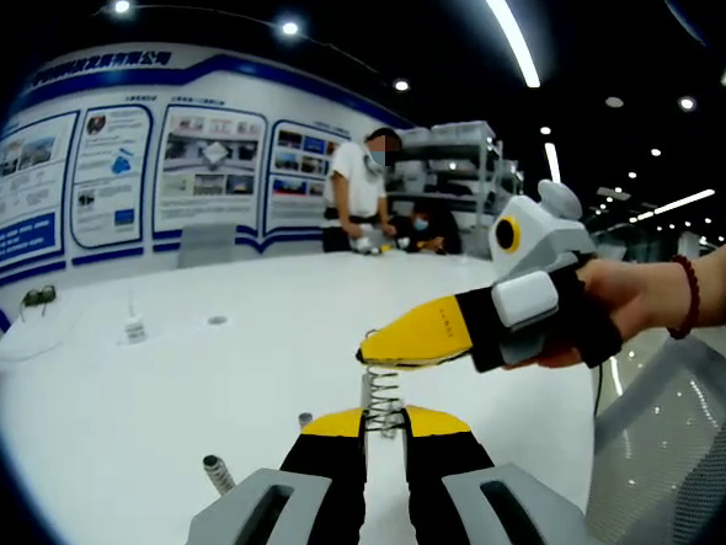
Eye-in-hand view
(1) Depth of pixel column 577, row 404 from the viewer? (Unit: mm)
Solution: around 228 millimetres
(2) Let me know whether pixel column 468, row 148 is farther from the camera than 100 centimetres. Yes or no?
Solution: yes
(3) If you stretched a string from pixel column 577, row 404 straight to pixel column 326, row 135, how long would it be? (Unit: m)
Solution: around 2.867 metres
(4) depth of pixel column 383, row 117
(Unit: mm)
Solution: around 3018 millimetres
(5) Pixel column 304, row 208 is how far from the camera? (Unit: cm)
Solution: around 253.1 centimetres
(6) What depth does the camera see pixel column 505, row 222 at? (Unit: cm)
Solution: around 17.2 centimetres
